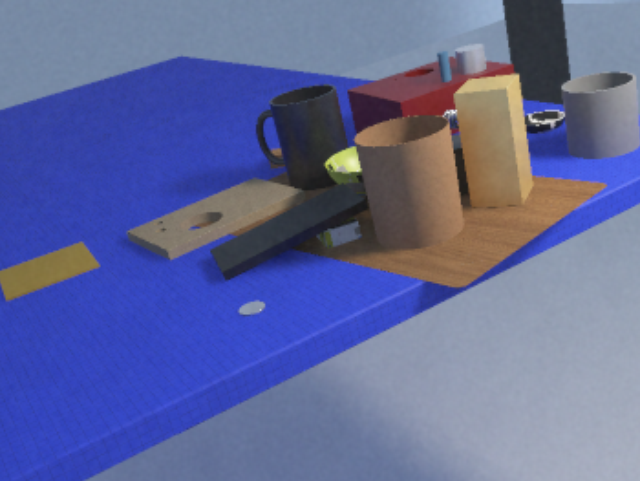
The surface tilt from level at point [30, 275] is 0°.
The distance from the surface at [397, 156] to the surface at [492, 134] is 12cm.
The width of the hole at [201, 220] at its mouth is 5cm.
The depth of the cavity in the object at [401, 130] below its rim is 11cm.
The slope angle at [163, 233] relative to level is 0°.
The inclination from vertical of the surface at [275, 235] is 81°.
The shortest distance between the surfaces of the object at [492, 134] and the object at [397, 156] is 2cm.
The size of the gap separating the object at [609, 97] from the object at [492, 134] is 9cm.
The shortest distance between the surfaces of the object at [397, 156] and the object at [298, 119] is 17cm.
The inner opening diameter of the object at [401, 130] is 9cm.
